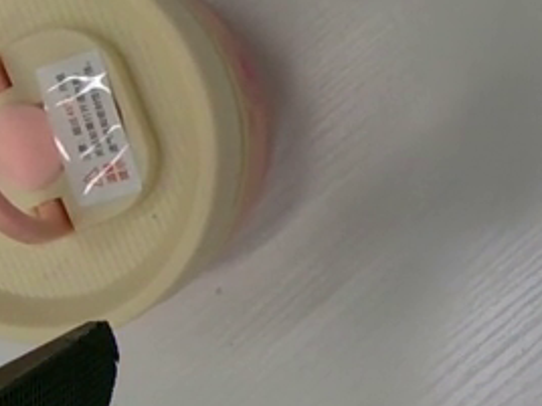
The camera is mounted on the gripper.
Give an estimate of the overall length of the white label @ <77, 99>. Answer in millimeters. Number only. 40
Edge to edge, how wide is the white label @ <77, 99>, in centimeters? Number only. 1.9
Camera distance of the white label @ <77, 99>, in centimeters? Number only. 21.7
